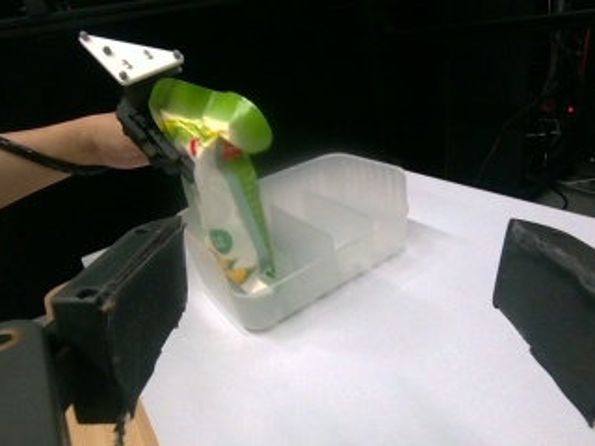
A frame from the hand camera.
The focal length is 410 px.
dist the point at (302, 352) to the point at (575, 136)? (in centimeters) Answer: 204.5
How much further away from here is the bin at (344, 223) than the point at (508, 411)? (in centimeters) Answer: 18.6
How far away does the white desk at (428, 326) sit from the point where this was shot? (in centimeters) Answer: 35.8
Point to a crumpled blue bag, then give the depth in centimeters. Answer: not in the image
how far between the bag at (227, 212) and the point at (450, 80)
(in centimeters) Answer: 139.4
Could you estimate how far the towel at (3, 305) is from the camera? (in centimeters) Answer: not visible
